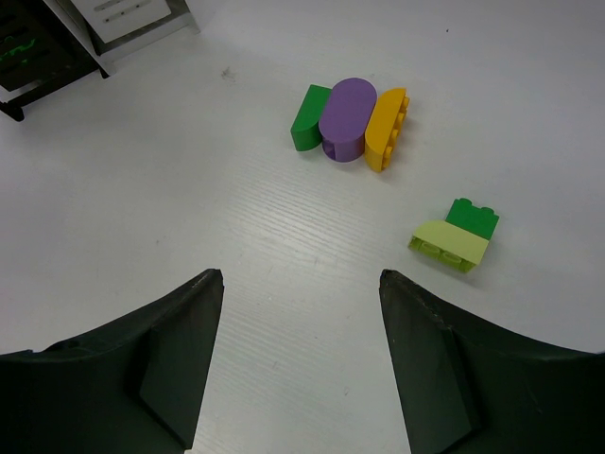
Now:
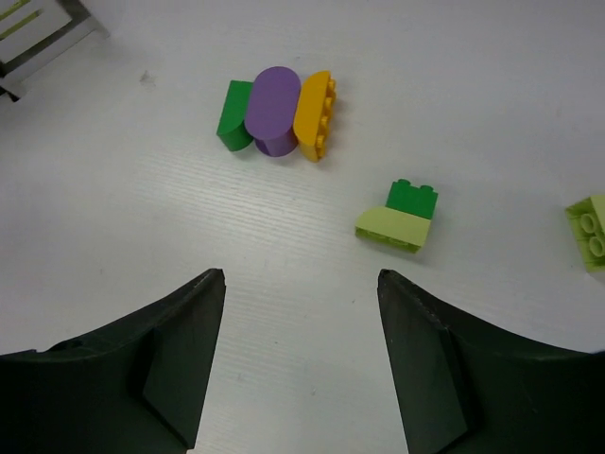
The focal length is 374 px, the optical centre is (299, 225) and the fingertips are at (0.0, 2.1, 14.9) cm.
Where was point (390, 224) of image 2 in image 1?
[447, 238]
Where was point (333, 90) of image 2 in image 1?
[406, 107]
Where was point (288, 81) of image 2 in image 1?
[365, 93]
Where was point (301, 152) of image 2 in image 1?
[365, 161]
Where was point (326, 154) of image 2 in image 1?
[390, 166]
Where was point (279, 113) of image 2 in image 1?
[353, 120]
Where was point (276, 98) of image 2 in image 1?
[352, 106]
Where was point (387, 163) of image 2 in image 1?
[448, 182]
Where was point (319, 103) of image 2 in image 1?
[393, 116]
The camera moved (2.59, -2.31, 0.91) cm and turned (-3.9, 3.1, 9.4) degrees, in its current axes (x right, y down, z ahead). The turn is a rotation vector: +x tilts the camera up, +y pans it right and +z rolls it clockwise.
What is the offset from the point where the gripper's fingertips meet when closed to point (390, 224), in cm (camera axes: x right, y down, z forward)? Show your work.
Match in image 1: (447, 238)
Lens distortion: small
Corrected for the turn = (447, 238) rotated by (3.9, -3.1, -9.4) degrees = (422, 190)
Parallax in y = 190 - 224 = -34 px
Pixels from centre = 190 - 225 = -35 px
Depth = (focal length * move down - pixels from centre * move ahead) / parallax = (374 * (-2.31) - (-35) * 0.91) / (-34) = (-863.94 - (-31.85)) / (-34) = -832.09 / (-34) = 24.5 cm
Right of the camera = (x - centre x) * depth / focal length = (390 - 299) * 24.5 / 374 = 6.0 cm
Down from the camera = (y - centre y) * depth / focal length = (224 - 225) * 24.5 / 374 = -0.1 cm
From the fingertips = (right, down, depth) - fingertips = (6.0, -0.1, 24.5) - (0.0, 2.1, 14.9) = (6.0, -2.2, 9.6) cm
Would closing now pinch that exact spot? no
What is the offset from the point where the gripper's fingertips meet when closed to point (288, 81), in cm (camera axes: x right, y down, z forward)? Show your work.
Match in image 1: (365, 93)
Lens distortion: small
Corrected for the turn = (365, 93) rotated by (3.9, -3.1, -9.4) degrees = (321, 57)
Parallax in x = 321 - 288 = 33 px
Pixels from centre = 321 - 299 = 22 px
Depth = (focal length * move right - pixels from centre * move ahead) / parallax = (374 * 2.59 - 22 * 0.91) / 33 = (968.66 - 20.02) / 33 = 948.64 / 33 = 28.7 cm
Right of the camera = (x - centre x) * depth / focal length = (288 - 299) * 28.7 / 374 = -0.8 cm
Down from the camera = (y - centre y) * depth / focal length = (81 - 225) * 28.7 / 374 = -11.1 cm
From the fingertips = (right, down, depth) - fingertips = (-0.8, -11.1, 28.7) - (0.0, 2.1, 14.9) = (-0.8, -13.2, 13.8) cm
Would closing now pinch that exact spot? no
